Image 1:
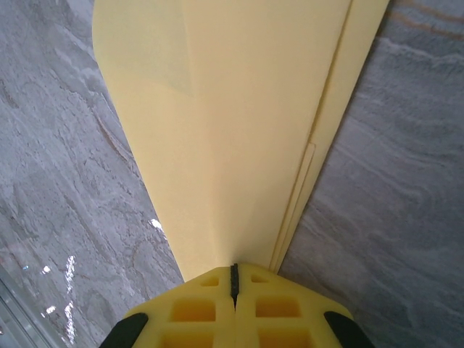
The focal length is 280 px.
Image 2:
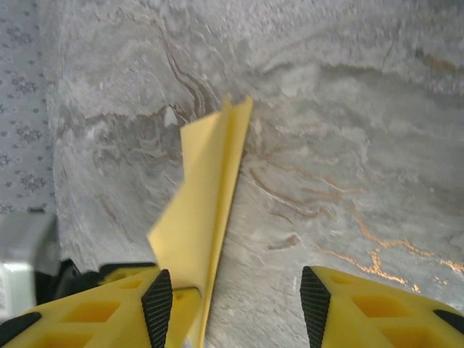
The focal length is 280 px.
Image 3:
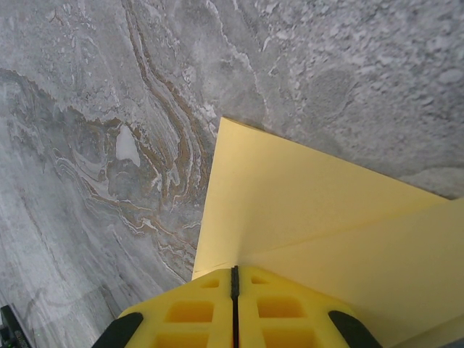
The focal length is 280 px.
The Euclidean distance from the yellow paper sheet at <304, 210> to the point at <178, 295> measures 4.0 centimetres.
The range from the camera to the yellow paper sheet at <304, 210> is 7.7 centimetres.
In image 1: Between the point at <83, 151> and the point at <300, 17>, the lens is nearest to the point at <300, 17>.
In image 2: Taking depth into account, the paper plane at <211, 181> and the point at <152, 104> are 13.2 centimetres apart.
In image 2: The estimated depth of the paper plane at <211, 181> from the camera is 18.0 centimetres.
